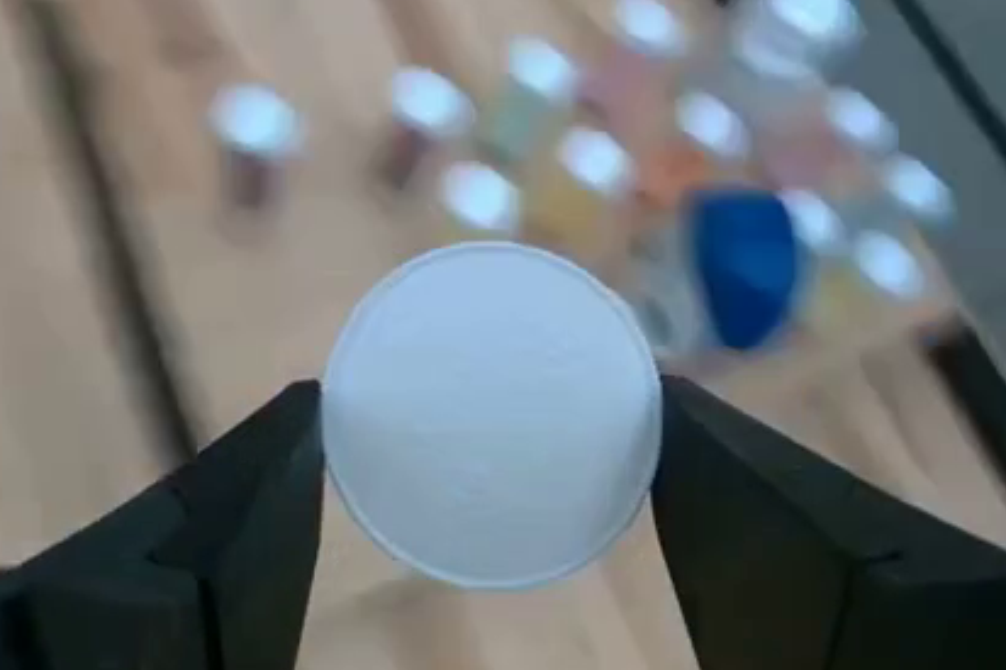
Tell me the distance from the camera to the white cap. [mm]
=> About 100 millimeters.
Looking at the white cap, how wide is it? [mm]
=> About 42 millimeters.
